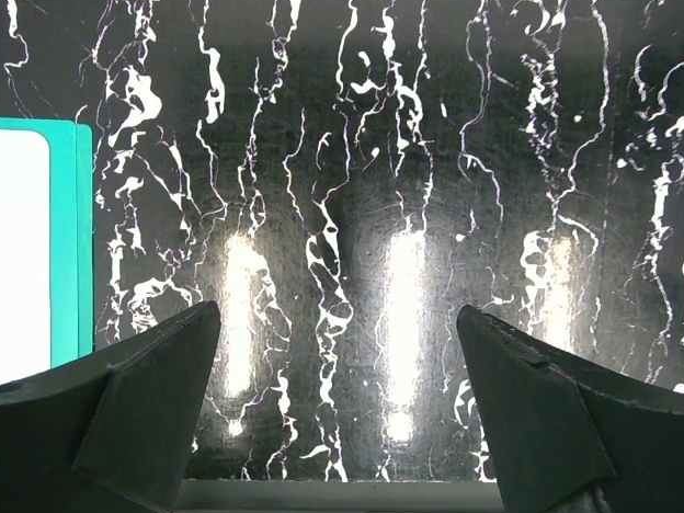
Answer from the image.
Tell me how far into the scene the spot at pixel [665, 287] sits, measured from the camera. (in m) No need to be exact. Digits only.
0.33
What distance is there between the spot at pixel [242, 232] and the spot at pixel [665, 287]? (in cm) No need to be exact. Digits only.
33
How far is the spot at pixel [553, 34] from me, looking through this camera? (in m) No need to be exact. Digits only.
0.31
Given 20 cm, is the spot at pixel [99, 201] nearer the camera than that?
No.
